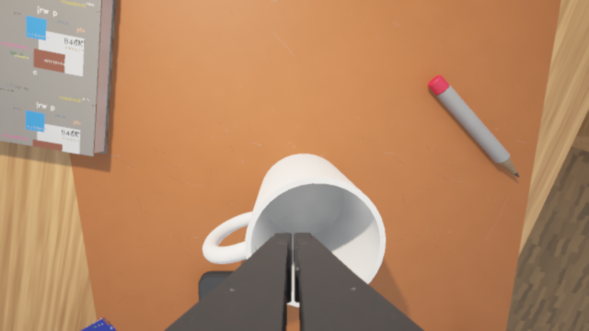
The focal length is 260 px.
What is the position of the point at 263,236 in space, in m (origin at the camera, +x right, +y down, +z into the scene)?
(-0.022, 0.052, 0.185)

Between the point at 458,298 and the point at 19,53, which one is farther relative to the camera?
the point at 458,298

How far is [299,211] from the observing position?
0.751 feet

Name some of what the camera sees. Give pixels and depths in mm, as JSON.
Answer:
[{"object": "marker", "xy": [471, 122], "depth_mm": 213}, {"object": "book", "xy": [56, 74], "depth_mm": 190}, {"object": "mug", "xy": [307, 215], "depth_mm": 230}]

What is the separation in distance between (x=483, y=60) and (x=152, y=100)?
0.914 feet

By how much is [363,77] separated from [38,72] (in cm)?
24.8

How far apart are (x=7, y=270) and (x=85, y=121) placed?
0.548 feet

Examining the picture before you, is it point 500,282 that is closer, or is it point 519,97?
point 519,97

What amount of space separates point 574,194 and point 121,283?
5.684 feet

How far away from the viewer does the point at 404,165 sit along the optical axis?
229mm

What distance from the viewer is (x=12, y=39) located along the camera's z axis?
0.18m

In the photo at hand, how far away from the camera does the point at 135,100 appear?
0.688ft

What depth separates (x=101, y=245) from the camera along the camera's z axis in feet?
0.76

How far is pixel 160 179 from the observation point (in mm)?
222

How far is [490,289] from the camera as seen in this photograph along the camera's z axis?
25.6cm

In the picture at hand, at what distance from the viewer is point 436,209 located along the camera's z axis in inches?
9.39

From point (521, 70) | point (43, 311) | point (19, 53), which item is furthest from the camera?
point (43, 311)

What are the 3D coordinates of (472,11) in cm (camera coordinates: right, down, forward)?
(14.5, -12.5, 20.8)
